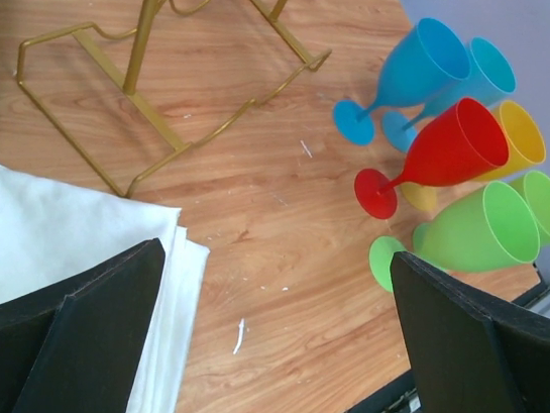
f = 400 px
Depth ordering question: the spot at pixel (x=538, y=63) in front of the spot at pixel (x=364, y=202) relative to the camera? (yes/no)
No.

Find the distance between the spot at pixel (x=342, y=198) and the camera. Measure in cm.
Around 51 cm.

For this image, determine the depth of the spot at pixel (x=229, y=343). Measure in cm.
Around 37 cm.

